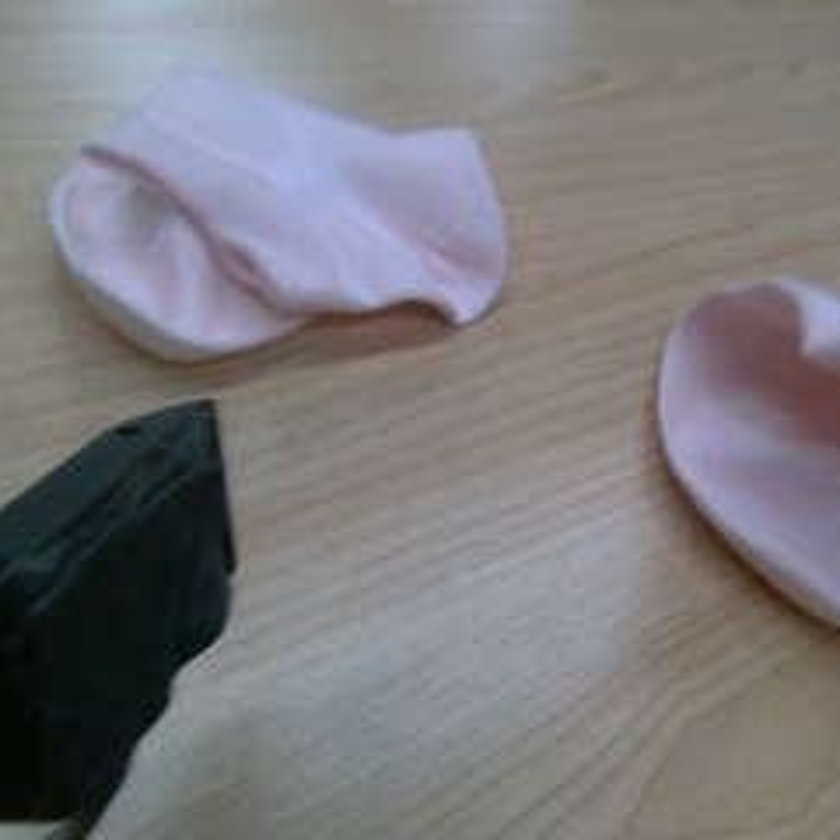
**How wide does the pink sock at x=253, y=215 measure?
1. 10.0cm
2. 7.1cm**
1

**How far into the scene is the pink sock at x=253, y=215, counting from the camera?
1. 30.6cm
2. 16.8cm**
2

